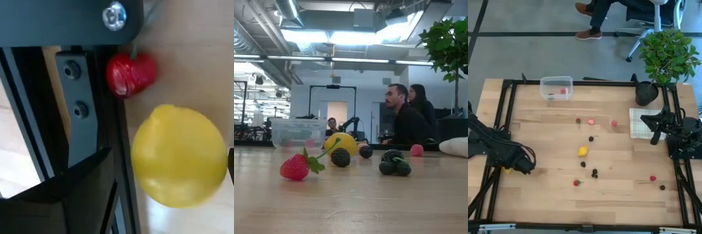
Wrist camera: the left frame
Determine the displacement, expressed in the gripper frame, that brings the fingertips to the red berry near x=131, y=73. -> Left by 2 centimeters, up by 4 centimeters and back by 0 centimeters
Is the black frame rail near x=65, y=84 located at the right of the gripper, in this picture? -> No
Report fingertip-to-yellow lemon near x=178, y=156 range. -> Roughly 2 centimeters
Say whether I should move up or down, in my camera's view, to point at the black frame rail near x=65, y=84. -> Up
